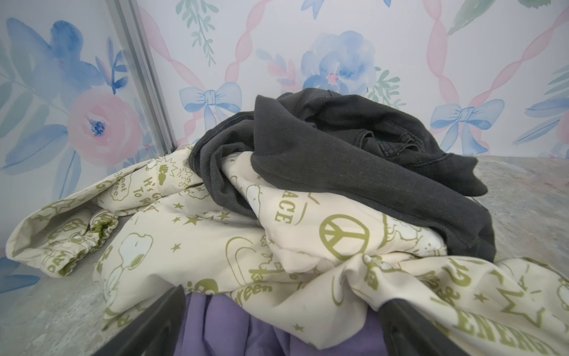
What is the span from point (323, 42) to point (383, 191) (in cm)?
35.6

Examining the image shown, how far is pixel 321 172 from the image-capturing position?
14.5 cm

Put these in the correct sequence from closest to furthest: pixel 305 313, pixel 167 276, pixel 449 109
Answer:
pixel 305 313 < pixel 167 276 < pixel 449 109

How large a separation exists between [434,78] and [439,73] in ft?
0.033

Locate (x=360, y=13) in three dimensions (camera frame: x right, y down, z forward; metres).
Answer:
(0.146, -0.287, 0.361)

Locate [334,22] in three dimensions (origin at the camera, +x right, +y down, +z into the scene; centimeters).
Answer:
(10.0, -27.8, 36.9)

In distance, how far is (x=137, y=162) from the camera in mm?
425

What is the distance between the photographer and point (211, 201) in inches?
8.74

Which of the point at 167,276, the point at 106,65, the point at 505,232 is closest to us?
the point at 167,276

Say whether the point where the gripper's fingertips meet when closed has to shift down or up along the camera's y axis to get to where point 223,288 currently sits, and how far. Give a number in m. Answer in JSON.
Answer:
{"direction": "down", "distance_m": 0.024}

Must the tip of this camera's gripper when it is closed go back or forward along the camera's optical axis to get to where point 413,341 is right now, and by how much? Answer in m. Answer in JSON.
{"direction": "back", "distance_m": 0.025}

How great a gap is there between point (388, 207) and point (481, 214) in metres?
0.070

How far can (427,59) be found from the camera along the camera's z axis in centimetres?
39.0

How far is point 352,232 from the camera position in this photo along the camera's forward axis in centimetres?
12.3

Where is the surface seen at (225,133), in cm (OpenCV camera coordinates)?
(-6.1, -5.0, 21.9)

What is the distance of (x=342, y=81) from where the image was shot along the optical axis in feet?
1.371

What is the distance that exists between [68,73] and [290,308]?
1.375 feet

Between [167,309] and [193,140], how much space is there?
483 millimetres

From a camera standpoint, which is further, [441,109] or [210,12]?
[441,109]

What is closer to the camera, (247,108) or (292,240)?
(292,240)

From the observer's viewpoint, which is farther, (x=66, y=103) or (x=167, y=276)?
(x=66, y=103)

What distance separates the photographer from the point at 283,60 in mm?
404

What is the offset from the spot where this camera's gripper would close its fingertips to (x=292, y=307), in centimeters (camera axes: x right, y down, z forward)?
(0.8, 1.8, 2.2)

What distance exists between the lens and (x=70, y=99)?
0.961 feet

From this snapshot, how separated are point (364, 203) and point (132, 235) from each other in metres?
0.187

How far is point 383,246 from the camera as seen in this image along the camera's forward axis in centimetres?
12.5

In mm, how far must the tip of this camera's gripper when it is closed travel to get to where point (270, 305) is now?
42
